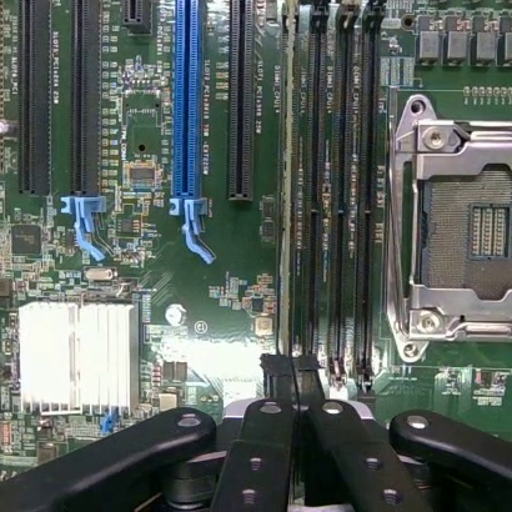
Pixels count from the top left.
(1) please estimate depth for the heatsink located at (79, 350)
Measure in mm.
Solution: 188 mm
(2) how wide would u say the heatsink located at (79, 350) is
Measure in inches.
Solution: 1.8 in
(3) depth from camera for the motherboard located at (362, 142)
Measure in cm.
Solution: 18.9 cm
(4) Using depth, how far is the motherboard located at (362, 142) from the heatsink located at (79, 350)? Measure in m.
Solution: 0.135 m
